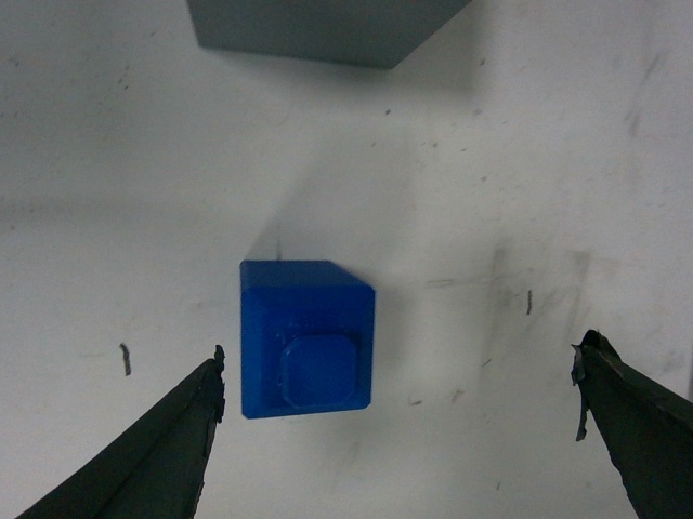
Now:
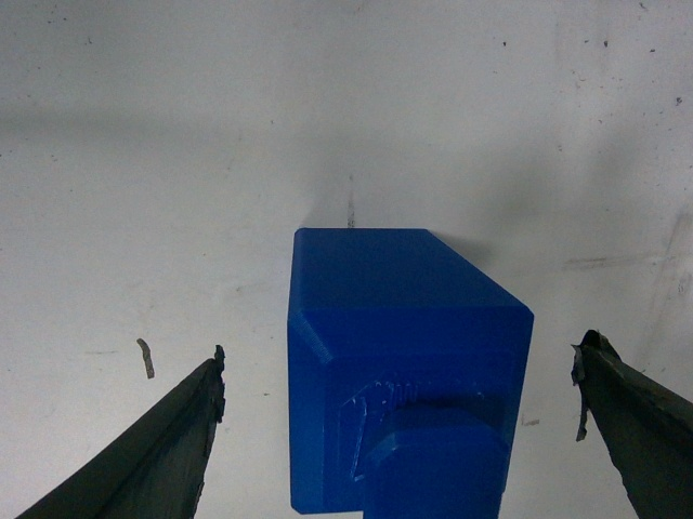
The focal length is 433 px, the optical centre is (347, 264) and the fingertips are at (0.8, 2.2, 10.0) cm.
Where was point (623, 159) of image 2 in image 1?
[454, 214]
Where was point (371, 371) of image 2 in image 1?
[287, 318]
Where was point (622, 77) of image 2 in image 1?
[447, 165]
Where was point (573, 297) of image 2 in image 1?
[435, 306]
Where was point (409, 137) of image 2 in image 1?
[316, 201]
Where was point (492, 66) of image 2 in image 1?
[367, 157]
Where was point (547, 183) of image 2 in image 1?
[408, 230]
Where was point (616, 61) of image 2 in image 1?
[443, 155]
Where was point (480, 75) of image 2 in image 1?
[360, 162]
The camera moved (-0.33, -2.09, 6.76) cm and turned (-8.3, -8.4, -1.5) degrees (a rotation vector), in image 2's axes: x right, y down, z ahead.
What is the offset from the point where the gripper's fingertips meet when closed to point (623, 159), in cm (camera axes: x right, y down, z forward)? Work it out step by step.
Match in image 1: (454, 214)
Lens distortion: small
Corrected for the turn = (454, 214) rotated by (8.3, 8.4, 1.5) degrees = (531, 149)
Parallax in x = 531 - 623 = -92 px
Pixels from centre = 531 - 347 = 184 px
Depth = (focal length × move right - pixels from centre × move ahead) / parallax = (433 × (-0.33) - 184 × 6.76) / (-92) = (-142.89 - 1243.84) / (-92) = -1386.73 / (-92) = 15.1 cm
Right of the camera ≈ 9.8 cm
Down from the camera ≈ -3.7 cm
From the fingertips = (right, down, depth) - fingertips = (9.8, -3.7, 15.1) - (0.8, 2.2, 10.0) = (9.0, -5.9, 5.1) cm
Is that point where the fingertips would close? no
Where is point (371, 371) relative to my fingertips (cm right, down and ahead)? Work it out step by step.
Match in image 1: (287, 318)
Lens distortion: small
Corrected for the turn = (287, 318) rotated by (8.3, 8.4, 1.5) degrees = (351, 254)
Parallax in y = 254 - 371 = -117 px
Pixels from centre = 254 - 264 = -10 px
Depth = (focal length × move down - pixels from centre × move ahead) / parallax = (433 × (-2.09) - (-10) × 6.76) / (-117) = (-904.97 - (-67.6)) / (-117) = -837.37 / (-117) = 7.2 cm
Right of the camera = (x - centre x) × depth / focal length = (371 - 347) × 7.2 / 433 = 0.4 cm
Down from the camera = (y - centre y) × depth / focal length = (371 - 264) × 7.2 / 433 = 1.8 cm
From the fingertips = (right, down, depth) - fingertips = (0.4, 1.8, 7.2) - (0.8, 2.2, 10.0) = (-0.4, -0.4, -2.8) cm
Is that point where the fingertips would close? no
